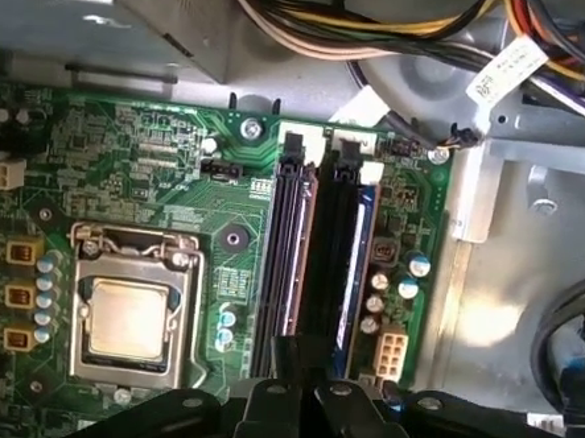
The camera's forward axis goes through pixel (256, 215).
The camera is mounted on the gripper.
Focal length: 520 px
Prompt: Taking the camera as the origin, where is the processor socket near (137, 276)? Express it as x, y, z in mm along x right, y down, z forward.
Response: [-47, 24, 204]

